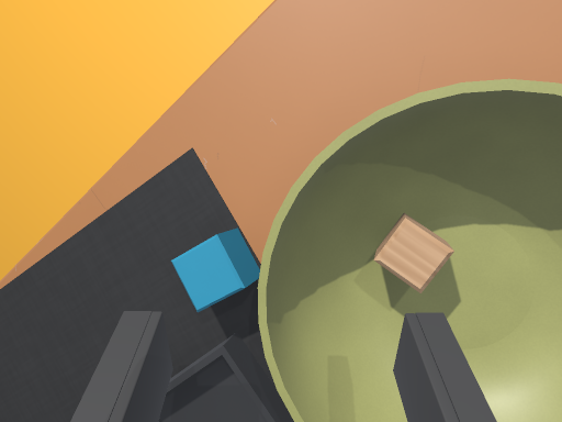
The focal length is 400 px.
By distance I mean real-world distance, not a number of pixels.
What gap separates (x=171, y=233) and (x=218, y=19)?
86.7 cm

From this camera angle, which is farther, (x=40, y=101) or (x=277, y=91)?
(x=40, y=101)

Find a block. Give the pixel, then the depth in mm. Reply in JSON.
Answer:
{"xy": [413, 253], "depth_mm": 138}

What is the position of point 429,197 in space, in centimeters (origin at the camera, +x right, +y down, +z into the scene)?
(5.9, -0.5, 15.9)

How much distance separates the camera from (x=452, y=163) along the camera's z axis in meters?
0.149

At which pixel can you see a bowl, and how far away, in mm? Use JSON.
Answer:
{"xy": [463, 193], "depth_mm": 156}

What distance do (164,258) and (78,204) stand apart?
57 millimetres

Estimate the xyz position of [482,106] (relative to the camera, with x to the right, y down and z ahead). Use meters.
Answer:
(0.062, -0.032, 0.123)

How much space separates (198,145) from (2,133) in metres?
1.212

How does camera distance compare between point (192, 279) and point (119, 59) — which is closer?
point (192, 279)

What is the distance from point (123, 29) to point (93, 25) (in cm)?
8.9

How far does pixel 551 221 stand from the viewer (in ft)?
0.480

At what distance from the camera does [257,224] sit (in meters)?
0.185

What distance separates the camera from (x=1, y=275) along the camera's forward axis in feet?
3.837

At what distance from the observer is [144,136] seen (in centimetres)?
19.8

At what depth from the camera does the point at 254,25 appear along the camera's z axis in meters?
0.178

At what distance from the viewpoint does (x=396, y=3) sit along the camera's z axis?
16.2 cm

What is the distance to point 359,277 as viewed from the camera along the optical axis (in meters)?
0.168

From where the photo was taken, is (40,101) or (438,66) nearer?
(438,66)

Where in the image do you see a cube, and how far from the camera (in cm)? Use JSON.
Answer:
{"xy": [216, 268], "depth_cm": 16.4}
